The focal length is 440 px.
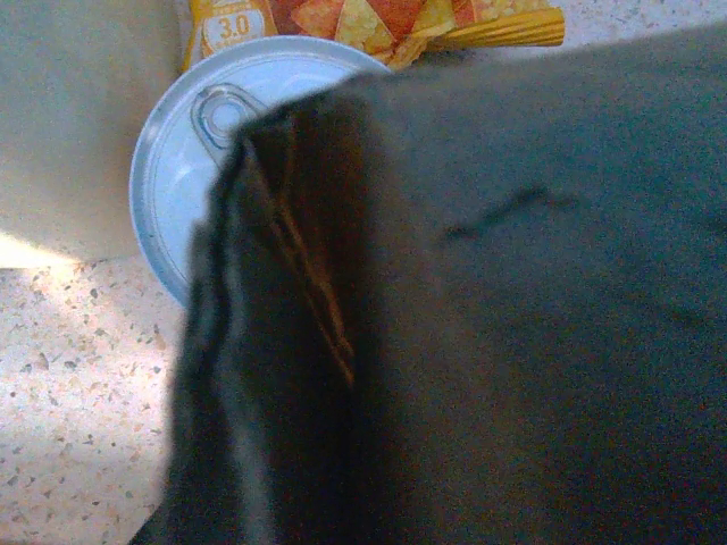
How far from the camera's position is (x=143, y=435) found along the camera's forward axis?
154mm

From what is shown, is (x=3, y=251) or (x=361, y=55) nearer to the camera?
(x=361, y=55)

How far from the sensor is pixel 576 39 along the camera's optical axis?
18.0 centimetres

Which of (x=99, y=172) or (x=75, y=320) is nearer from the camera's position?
(x=99, y=172)

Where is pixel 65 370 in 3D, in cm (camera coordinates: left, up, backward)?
(10.5, -3.5, -15.4)

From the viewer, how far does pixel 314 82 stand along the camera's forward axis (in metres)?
0.106

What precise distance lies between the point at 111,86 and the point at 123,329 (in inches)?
3.39

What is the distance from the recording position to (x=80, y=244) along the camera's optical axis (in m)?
0.136

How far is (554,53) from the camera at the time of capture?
7.03 inches

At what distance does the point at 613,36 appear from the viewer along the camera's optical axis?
182 millimetres

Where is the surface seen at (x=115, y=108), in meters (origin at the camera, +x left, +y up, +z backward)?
(0.062, 0.041, -0.109)

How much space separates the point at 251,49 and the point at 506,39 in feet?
0.285

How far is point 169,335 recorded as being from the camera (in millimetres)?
158

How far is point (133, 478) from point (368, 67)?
0.153m

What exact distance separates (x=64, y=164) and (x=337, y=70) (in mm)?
66

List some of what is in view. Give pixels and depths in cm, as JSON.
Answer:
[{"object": "can lid", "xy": [189, 169], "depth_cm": 10.2}]

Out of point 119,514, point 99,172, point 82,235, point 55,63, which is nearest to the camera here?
point 55,63

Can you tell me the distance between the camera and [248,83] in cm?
10.4
